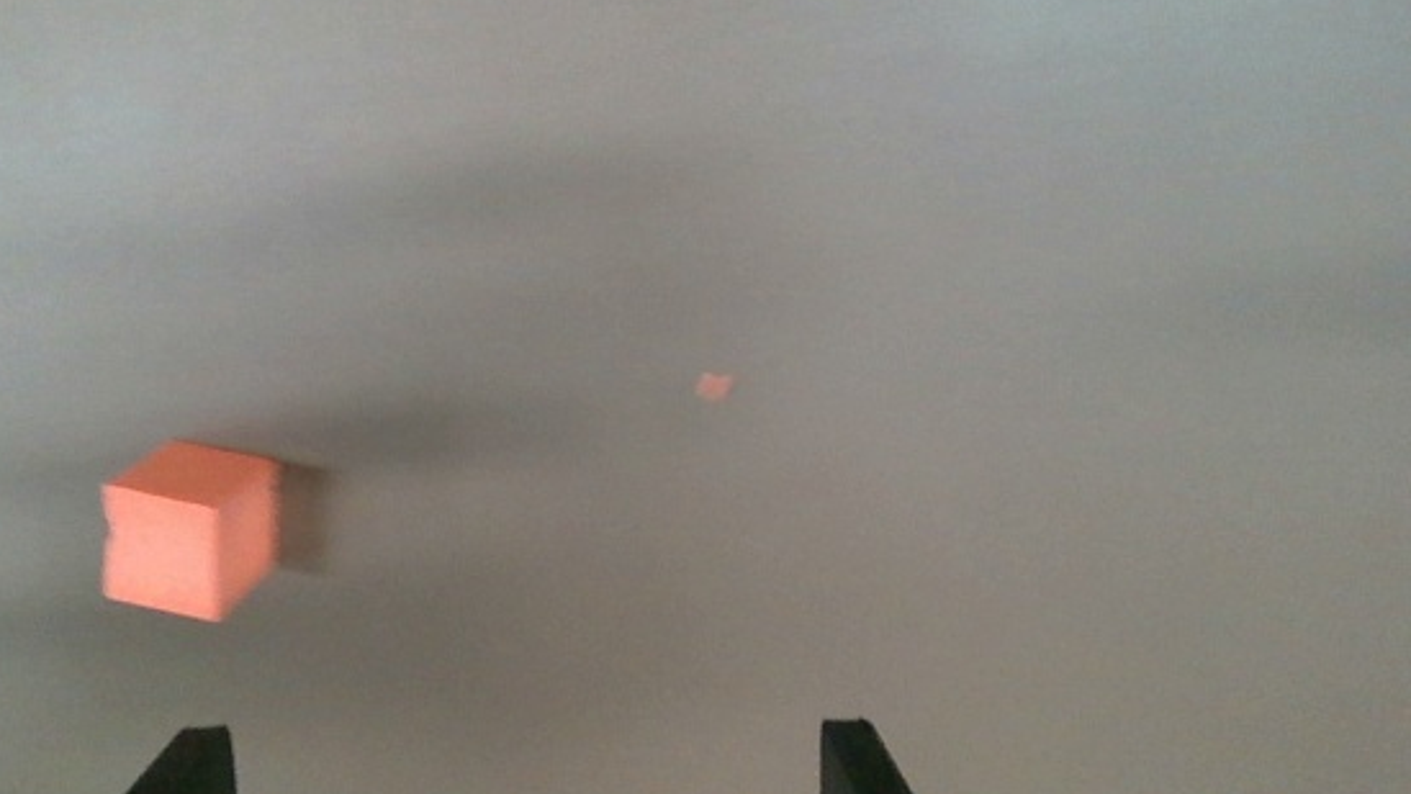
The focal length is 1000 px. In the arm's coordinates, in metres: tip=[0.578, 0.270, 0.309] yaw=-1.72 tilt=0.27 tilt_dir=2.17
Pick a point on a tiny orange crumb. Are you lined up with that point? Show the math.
Tiny orange crumb: pixel (710, 384)
Where the gripper would land: (700, 305)
Error right in the picture ≈ 0.005 m
Error up in the picture ≈ -0.039 m
Picture right, in the arm's axes = (cos(yaw), sin(yaw)) = (cos(-1.72), sin(-1.72)) = (-0.149, -0.989)
Picture up, in the arm's axes = (-sin(yaw), cos(yaw)) = (0.989, -0.149)
Move = error right × picture right + error up × picture up = 0.005 × (-0.149, -0.989) + (-0.039) × (0.989, -0.149) = (-0.039, 0.001) m
Goal = tip + move = (0.578, 0.270) + (-0.039, 0.001) = (0.539, 0.271) m
Length of the move = √((-0.039)² + 0.001²) = 0.039 m
Lined up (within 0.02 m)? 0.039 ≥ 0.02, so no
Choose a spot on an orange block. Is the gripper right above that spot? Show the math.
Orange block: pixel (186, 525)
Where the gripper would land: (700, 305)
Error right in the picture ≈ -0.231 m
Error up in the picture ≈ -0.096 m
Picture right, in the arm's axes = (cos(yaw), sin(yaw)) = (cos(-1.72), sin(-1.72)) = (-0.149, -0.989)
Picture up, in the arm's axes = (-sin(yaw), cos(yaw)) = (0.989, -0.149)
Move = error right × picture right + error up × picture up = -0.231 × (-0.149, -0.989) + (-0.096) × (0.989, -0.149) = (-0.061, 0.243) m
Goal = tip + move = (0.578, 0.270) + (-0.061, 0.243) = (0.517, 0.513) m
Length of the move = √((-0.061)² + 0.243²) = 0.251 m
Lined up (within 0.02 m)? 0.251 ≥ 0.02, so no
